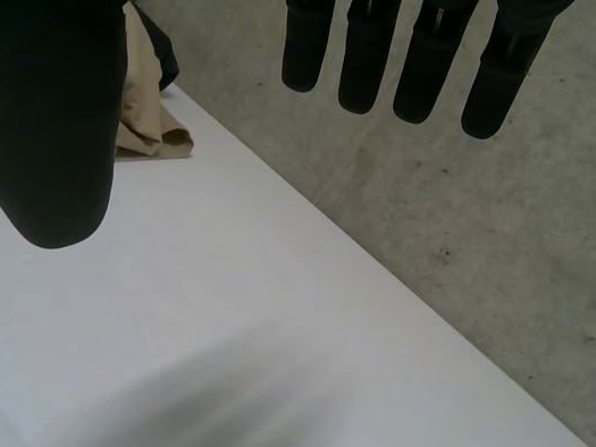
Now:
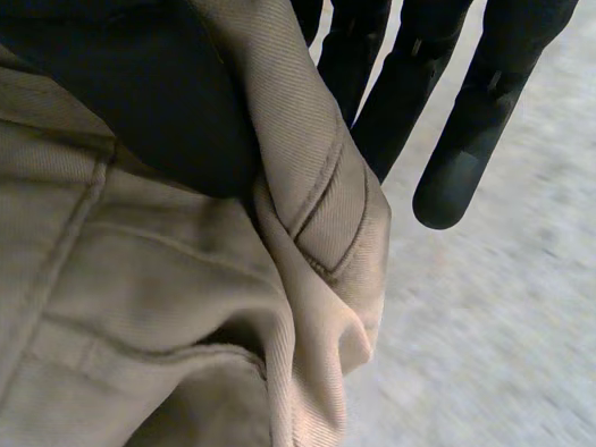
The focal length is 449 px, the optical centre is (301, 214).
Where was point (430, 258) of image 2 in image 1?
hidden
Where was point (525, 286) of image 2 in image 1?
[595, 101]
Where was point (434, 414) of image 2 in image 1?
[534, 234]
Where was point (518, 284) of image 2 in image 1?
[588, 101]
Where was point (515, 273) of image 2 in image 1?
[584, 93]
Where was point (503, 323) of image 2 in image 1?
[581, 140]
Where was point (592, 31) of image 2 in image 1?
out of view
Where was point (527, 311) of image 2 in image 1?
out of view
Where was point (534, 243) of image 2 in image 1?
out of view
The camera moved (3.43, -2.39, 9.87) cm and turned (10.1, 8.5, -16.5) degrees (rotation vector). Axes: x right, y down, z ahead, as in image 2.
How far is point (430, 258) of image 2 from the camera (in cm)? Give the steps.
In image 1: hidden, so can't triangulate
Depth ≈ 54.6 cm
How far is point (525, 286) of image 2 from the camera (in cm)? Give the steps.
In image 1: (595, 101)
Lens distortion: small
Corrected for the turn = (595, 101) rotated by (-10.1, -8.5, 16.5) degrees = (512, 257)
Parallax in y = 257 − 286 = -29 px
Pixels from centre = 257 − 214 = 43 px
Depth = (focal length × move down − pixels from centre × move ahead) ÷ parallax = (449 × (-2.39) − 43 × 9.87) ÷ (-29) = (-1073.11 − 424.41) ÷ (-29) = -1497.52 ÷ (-29) = 51.6 cm
